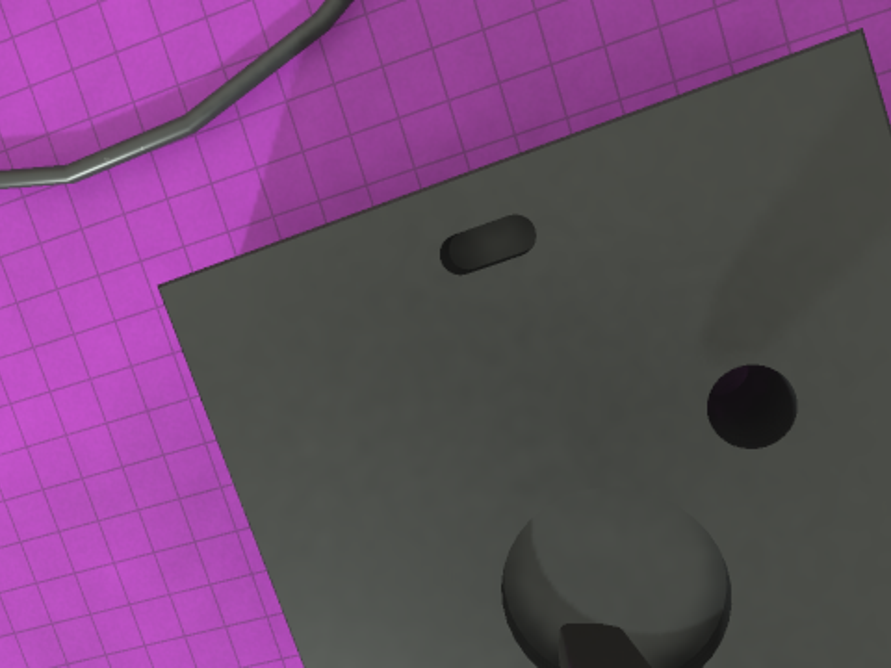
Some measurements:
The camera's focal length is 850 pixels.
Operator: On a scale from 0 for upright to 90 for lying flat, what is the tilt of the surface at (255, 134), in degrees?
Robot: 90°
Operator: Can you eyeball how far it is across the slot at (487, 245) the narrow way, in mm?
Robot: 5 millimeters
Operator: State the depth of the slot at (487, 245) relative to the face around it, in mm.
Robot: 9 millimeters
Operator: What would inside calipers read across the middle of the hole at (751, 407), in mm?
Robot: 11 millimeters
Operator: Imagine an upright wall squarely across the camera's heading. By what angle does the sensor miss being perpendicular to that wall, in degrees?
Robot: 12°
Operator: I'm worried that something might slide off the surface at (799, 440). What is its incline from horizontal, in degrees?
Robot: 1°
